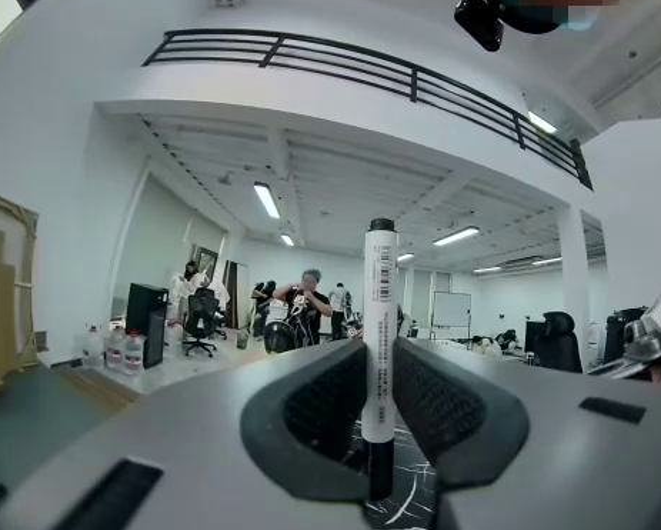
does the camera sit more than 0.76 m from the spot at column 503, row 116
Yes.

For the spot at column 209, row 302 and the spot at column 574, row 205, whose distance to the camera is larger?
spot at column 209, row 302

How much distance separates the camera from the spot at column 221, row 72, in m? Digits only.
1.48

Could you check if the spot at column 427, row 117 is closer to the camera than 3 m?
Yes.

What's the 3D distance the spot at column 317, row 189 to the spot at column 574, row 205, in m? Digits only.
3.79

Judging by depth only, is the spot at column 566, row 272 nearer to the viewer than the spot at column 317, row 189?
Yes.

